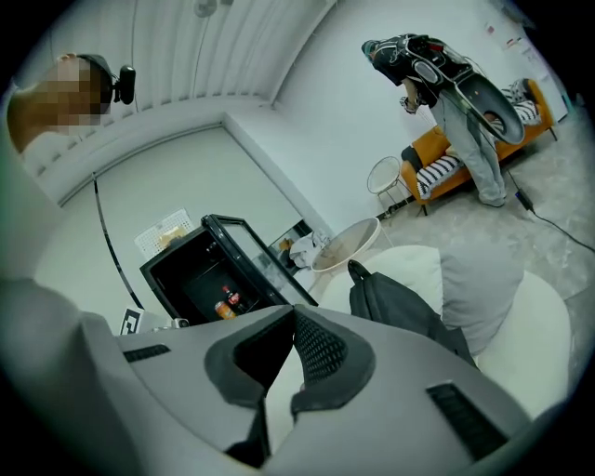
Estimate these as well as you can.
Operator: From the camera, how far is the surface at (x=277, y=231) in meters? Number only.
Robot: 1.46
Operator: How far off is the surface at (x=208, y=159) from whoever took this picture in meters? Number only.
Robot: 1.35
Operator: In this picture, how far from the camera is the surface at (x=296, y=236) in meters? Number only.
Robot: 1.93
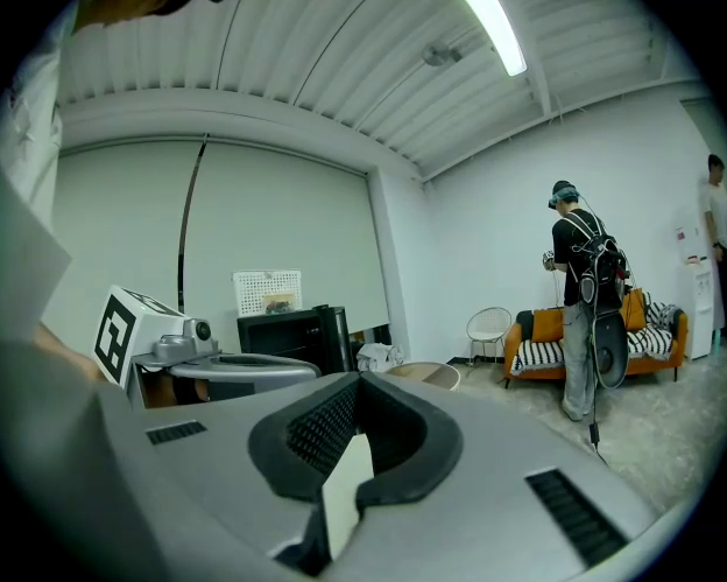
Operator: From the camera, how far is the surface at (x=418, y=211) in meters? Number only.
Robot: 2.22
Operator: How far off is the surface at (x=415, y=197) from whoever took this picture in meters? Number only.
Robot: 2.24
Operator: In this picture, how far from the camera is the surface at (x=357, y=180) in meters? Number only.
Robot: 1.90
